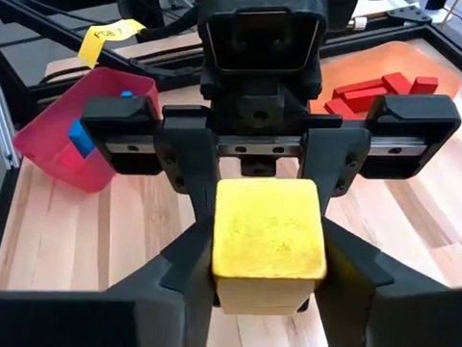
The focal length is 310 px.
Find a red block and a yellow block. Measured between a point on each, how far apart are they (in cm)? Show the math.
Red block: at (426, 83), depth ~ 39.6 cm
Yellow block: at (268, 252), depth ~ 8.4 cm
Gap across the image ~ 28.2 cm
Depth gap = 39.6 - 8.4 = 31.2 cm
Distance = sqrt(gap across the image**2 + depth gap**2) = sqrt(28.2**2 + 31.2**2) = 42.1 cm
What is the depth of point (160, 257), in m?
0.073
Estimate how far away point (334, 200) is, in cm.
38.9
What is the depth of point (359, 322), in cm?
6.5
